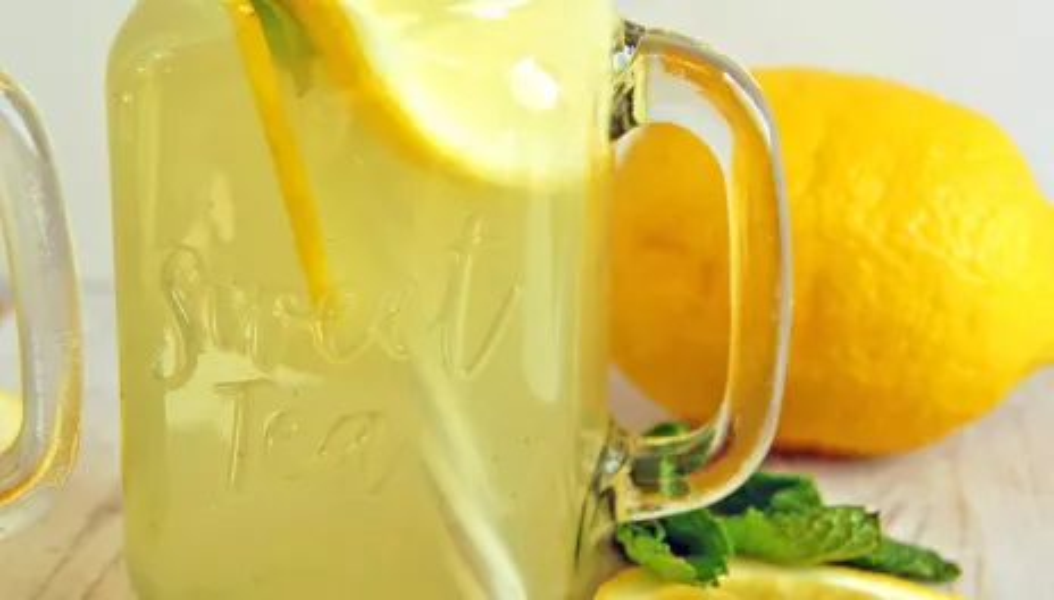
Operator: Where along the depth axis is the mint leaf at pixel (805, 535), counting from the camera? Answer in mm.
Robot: 420 mm
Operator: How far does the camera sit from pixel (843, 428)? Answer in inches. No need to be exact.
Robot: 19 in
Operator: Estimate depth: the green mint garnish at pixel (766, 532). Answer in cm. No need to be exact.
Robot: 42 cm
